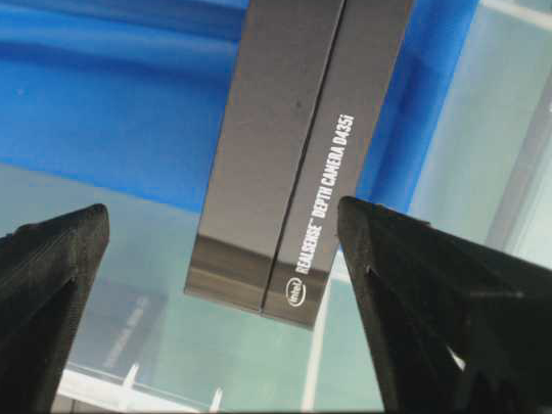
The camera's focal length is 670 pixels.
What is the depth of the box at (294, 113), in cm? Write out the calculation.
Physical size ≈ 5.0 cm
Edge pixels: (229, 95), (370, 135)
Size in the image = √((370 - 229)² + (135 - 95)²) = 147 px
Distance from the camera = focal length · physical size / size in the image = 670 · 5.0 / 147 = 22.8 cm
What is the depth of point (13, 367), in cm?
12.1
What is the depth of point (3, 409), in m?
0.114
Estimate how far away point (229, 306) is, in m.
0.254
